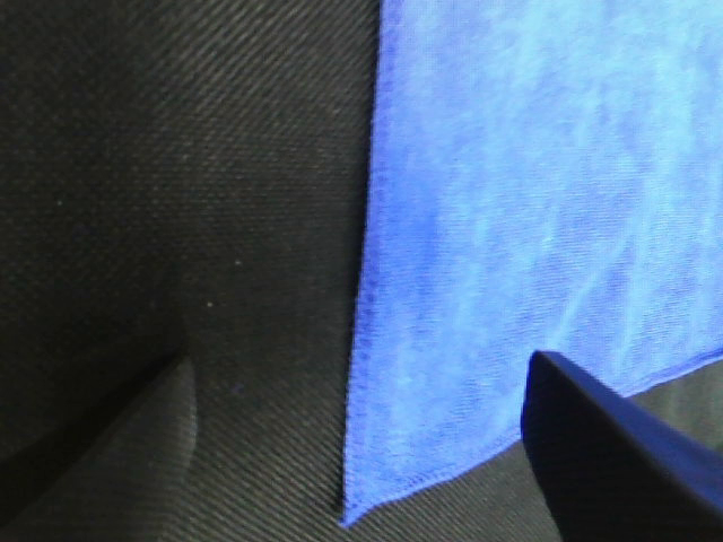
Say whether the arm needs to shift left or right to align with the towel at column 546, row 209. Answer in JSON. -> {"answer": "right"}
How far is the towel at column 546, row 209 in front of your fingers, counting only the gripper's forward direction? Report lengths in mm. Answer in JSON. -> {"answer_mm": 78}
